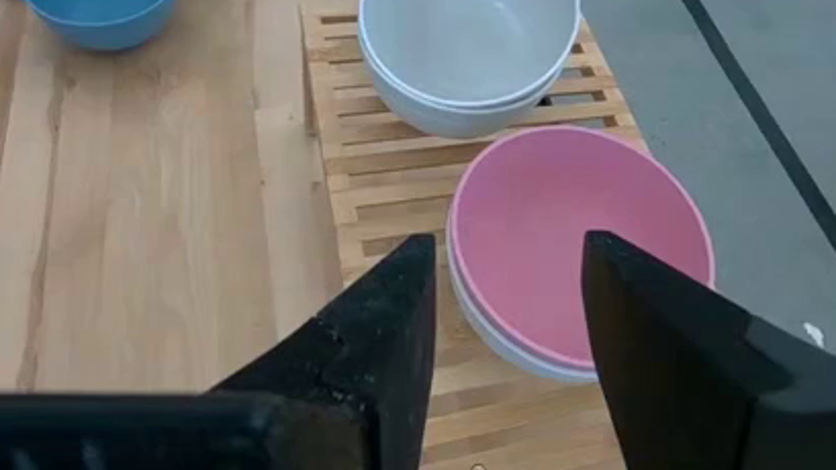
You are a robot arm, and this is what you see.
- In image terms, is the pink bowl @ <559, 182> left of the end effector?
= Nope.
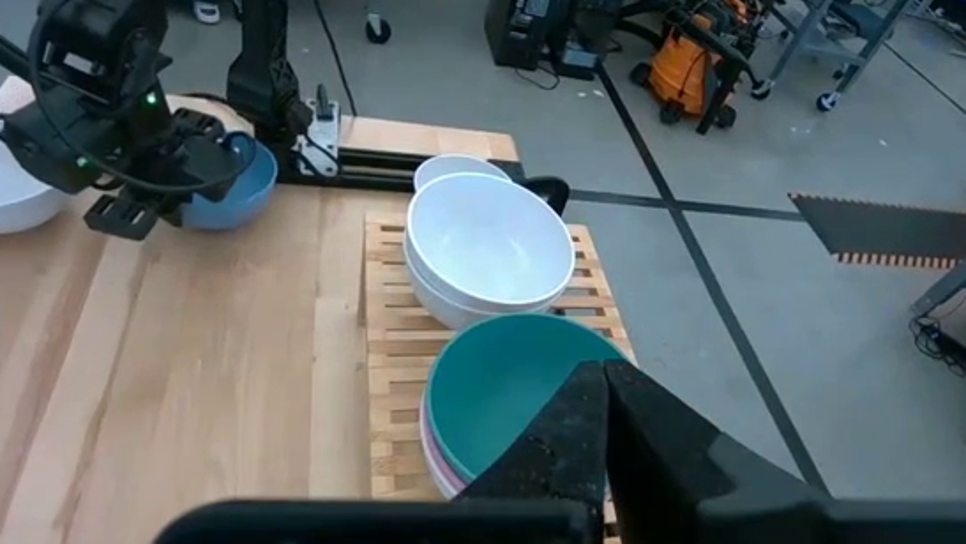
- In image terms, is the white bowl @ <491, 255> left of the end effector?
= Yep.
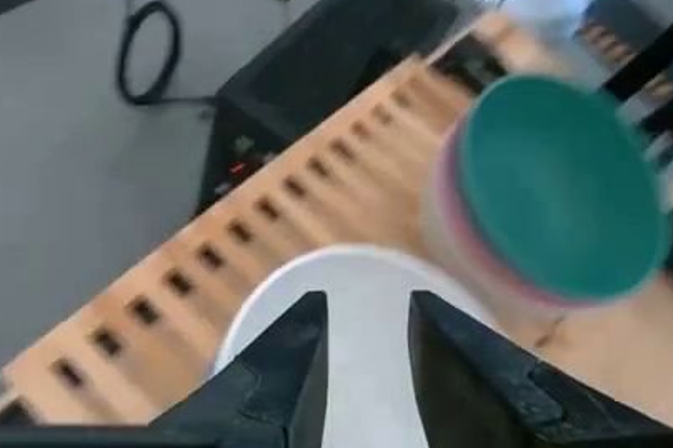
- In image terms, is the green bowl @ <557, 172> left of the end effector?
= Nope.
